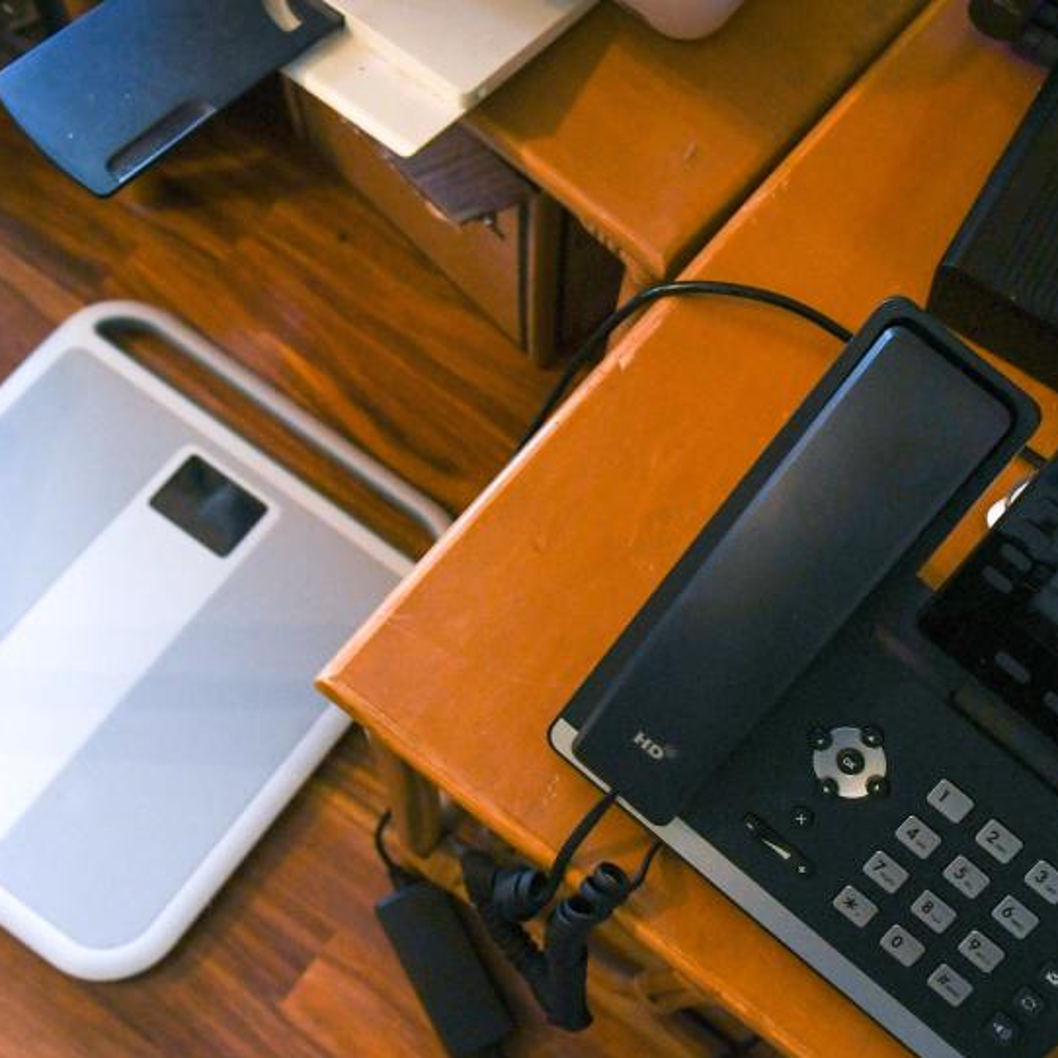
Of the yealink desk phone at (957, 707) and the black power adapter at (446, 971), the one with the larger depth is the black power adapter.
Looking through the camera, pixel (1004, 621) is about 65.1 centimeters away.
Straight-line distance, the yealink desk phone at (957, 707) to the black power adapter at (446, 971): 50.1 centimeters.
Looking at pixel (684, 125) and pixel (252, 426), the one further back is pixel (252, 426).
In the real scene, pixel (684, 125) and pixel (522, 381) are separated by 42.3 centimeters, point to point.
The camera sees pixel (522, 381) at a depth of 119.3 centimeters.
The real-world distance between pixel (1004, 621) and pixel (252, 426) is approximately 64.8 centimeters.
